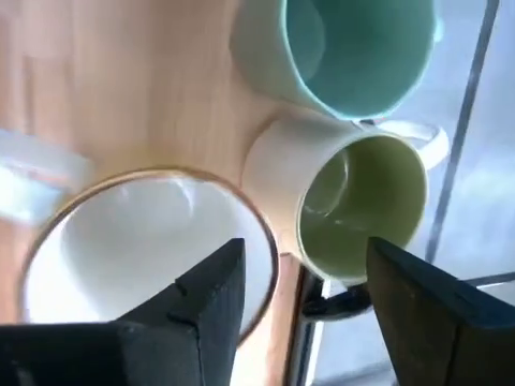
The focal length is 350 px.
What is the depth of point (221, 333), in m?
0.073
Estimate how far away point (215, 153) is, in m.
0.245
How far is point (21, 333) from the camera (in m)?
0.034
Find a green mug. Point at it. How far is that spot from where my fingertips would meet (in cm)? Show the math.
Where the fingertips would meet: pixel (309, 253), depth ≈ 10.9 cm
Green mug: pixel (330, 54), depth ≈ 23.7 cm
Ahead = object depth - fingertip depth = 23.7 - 10.9 = 12.8 cm
Right of the fingertips ≈ 2.7 cm
Down from the fingertips ≈ -11.4 cm
Straight-line distance = sqrt(ahead^2 + right^2 + down^2) = sqrt(12.8^2 + 2.7^2 + (-11.4)^2) = 17.4 cm
